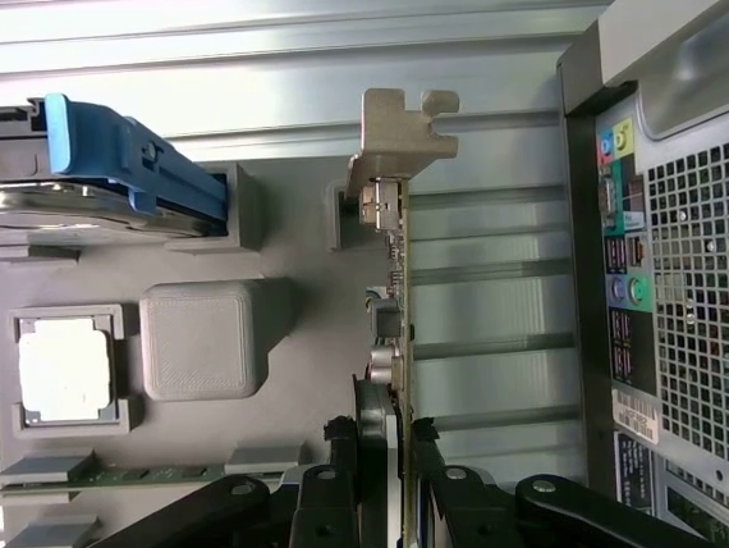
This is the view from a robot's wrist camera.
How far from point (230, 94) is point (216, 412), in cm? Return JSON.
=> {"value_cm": 16.8}
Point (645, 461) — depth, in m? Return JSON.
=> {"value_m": 0.252}
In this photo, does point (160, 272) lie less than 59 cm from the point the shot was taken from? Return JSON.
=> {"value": true}
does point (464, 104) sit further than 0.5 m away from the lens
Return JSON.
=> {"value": false}
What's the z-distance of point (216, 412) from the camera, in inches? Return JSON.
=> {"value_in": 10.3}
